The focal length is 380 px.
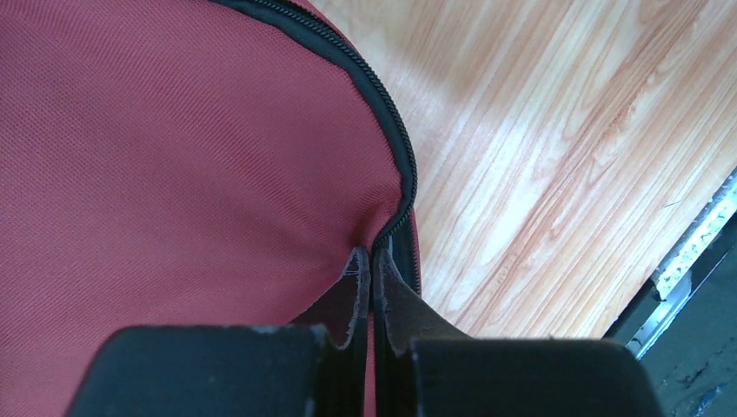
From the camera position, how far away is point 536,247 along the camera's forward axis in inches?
6.92

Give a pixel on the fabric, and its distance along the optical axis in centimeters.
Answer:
(174, 130), 15.1 centimeters

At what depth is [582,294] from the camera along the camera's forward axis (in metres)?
0.181

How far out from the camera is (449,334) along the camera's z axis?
0.072 meters

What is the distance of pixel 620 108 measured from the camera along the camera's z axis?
0.530ft

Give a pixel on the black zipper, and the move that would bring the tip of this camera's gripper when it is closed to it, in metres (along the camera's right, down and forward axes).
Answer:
[395,148], offset (0.010, -0.045, 0.010)

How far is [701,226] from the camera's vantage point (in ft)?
0.566

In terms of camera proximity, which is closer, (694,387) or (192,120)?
(192,120)

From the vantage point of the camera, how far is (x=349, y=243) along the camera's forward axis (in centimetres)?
16.9

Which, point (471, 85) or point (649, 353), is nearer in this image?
point (471, 85)

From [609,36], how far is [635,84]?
24 millimetres

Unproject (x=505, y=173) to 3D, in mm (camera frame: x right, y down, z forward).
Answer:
(58, -17, 168)

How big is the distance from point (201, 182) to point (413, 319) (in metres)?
0.118

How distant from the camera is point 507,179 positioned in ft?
0.552

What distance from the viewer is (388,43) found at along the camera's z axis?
0.155 metres

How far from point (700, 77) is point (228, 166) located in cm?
20.4

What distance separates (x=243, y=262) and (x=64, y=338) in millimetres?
87

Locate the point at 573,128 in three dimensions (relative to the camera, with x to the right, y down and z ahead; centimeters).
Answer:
(8.6, -3.7, 16.3)
